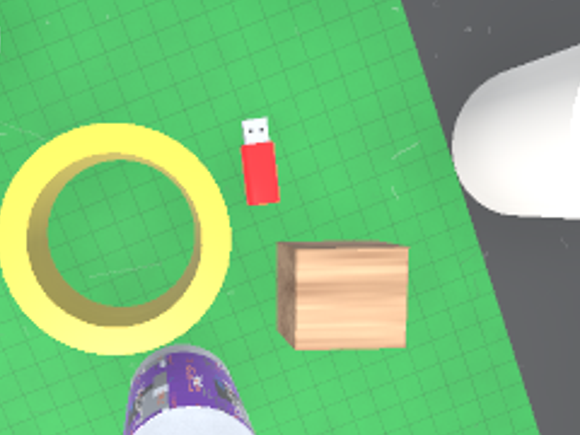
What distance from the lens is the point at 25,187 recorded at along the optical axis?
226mm

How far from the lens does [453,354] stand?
32.6 cm

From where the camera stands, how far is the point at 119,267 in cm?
28.3

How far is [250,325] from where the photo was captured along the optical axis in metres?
0.300

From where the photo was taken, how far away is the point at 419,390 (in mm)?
323

